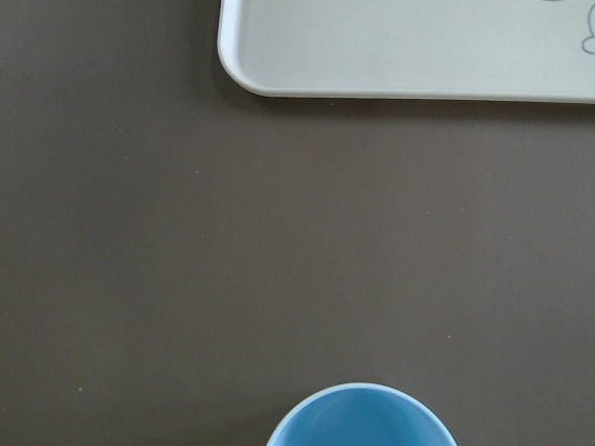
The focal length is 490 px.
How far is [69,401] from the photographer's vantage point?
271 mm

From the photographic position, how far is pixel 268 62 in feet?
1.00

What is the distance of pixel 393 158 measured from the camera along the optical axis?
0.944ft

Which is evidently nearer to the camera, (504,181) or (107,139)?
(504,181)

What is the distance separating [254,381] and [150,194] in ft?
0.41

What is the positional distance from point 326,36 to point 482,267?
6.59 inches

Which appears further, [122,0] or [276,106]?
[122,0]

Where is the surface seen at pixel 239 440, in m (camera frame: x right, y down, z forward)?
(-0.031, 0.116, 0.260)

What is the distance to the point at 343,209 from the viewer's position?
283 millimetres

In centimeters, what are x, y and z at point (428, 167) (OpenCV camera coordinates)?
(7.6, -3.2, 28.5)

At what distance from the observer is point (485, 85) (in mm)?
291

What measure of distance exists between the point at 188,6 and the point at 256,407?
0.821ft

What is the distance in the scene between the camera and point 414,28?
30.3 cm

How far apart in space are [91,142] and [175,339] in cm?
13.2

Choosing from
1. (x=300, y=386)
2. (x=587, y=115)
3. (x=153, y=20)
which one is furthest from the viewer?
(x=153, y=20)

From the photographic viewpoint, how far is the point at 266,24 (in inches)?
12.26

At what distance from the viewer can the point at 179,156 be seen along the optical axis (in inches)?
11.74

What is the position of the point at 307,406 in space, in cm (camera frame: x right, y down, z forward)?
(0.4, 7.5, 20.0)

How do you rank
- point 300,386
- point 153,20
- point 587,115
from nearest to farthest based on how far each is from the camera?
point 300,386, point 587,115, point 153,20

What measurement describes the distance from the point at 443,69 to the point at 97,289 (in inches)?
9.52

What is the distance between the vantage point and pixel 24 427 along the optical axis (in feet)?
0.89

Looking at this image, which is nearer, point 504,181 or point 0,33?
point 504,181

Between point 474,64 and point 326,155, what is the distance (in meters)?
0.10
